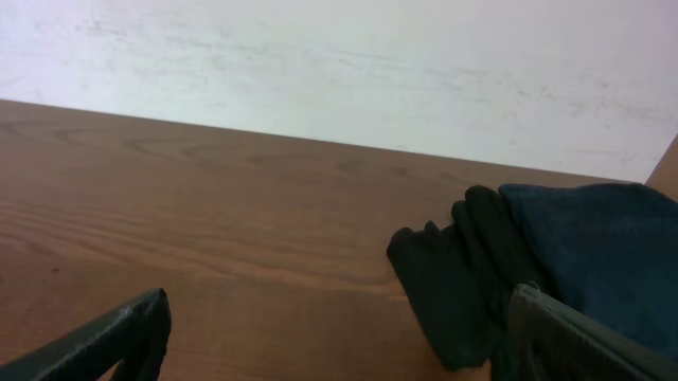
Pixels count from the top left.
Prompt: What's the distance from my viewpoint to the navy cloth at pixel (599, 229), in centimeters?
Response: 35.0 cm

Prompt: What lateral correction lines the TCP up with the navy cloth at pixel (599, 229), in centimeters?
Response: right 26.9 cm

